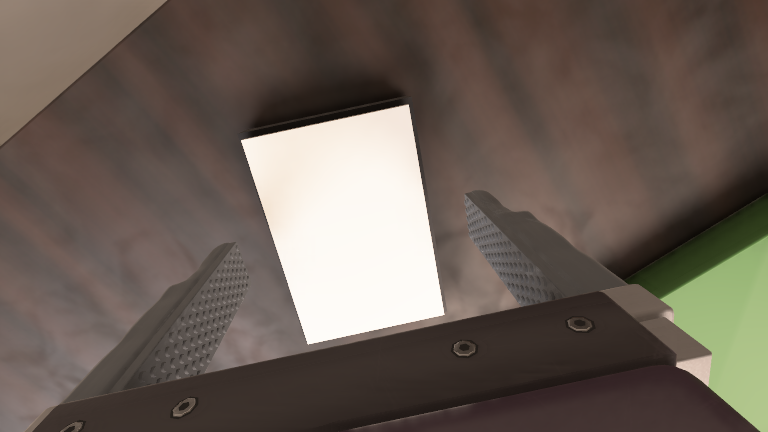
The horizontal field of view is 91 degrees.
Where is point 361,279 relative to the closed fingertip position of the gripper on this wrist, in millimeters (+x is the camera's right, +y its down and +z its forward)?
(1, 25, 30)

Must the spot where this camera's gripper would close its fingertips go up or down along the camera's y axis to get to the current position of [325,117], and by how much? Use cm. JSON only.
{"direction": "up", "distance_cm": 6.1}

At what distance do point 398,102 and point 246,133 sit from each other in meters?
0.08

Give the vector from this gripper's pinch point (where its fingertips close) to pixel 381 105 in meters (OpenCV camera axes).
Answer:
(0.013, -0.067, 0.006)

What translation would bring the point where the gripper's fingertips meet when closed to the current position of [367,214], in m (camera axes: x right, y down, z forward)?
(0.005, -0.012, 0.017)

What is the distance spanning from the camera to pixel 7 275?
0.734 feet

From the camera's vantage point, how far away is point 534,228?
129mm

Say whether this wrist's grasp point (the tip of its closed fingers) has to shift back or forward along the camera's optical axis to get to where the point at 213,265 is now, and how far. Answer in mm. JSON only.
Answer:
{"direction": "back", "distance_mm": 28}

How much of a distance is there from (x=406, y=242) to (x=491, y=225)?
73mm

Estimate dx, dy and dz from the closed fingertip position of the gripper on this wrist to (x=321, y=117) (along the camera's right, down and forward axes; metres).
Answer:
(-0.018, -0.061, 0.006)

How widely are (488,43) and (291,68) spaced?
0.11m

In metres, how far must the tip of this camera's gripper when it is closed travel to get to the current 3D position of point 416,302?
0.06

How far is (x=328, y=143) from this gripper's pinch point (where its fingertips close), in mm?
50

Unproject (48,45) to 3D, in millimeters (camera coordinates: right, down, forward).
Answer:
(-497, -253, 558)

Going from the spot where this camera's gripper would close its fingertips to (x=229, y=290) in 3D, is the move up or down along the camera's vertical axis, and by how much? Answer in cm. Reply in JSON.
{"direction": "down", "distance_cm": 2.1}

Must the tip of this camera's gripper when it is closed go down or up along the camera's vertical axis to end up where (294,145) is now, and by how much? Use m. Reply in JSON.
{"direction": "up", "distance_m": 0.047}

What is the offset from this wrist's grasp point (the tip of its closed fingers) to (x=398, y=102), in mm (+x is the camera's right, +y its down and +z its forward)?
(21, -69, 6)

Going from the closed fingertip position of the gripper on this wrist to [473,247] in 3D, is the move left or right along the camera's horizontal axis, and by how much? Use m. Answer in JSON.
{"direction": "right", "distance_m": 0.071}

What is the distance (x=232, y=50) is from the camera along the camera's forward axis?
0.19 meters

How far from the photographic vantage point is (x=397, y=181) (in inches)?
7.77
